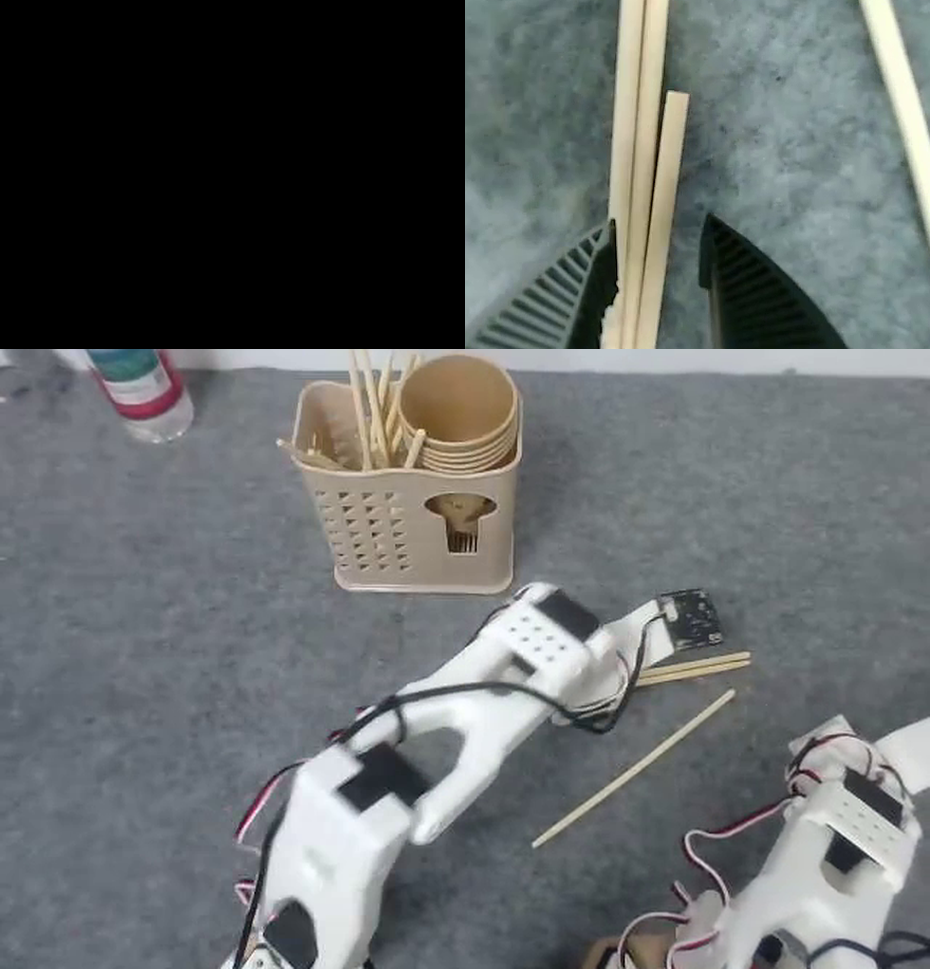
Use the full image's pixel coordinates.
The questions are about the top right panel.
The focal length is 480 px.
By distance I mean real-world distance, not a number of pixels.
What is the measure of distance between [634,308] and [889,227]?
76 mm

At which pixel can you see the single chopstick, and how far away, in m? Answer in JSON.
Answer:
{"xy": [900, 88], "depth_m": 0.127}

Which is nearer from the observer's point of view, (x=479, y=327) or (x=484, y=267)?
(x=479, y=327)

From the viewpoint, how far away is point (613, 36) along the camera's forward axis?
125 mm

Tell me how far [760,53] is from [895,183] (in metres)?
0.052

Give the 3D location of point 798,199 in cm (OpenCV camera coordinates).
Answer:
(2.8, 0.7, 13.9)

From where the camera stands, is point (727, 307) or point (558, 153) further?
point (558, 153)

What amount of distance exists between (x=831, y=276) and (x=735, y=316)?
0.061m

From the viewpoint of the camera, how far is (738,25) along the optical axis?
0.403 ft

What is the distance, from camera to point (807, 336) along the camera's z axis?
0.290 ft

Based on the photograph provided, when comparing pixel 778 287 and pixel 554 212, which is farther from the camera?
pixel 554 212

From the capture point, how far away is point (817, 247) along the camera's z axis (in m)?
0.142

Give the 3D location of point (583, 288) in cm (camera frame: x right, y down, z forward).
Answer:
(-2.4, 2.4, 9.8)

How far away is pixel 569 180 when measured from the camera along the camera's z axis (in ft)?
0.451

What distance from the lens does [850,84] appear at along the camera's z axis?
128 mm

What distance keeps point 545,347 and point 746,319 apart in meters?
0.037

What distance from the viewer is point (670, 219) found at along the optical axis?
13.4 cm

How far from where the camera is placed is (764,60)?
126mm
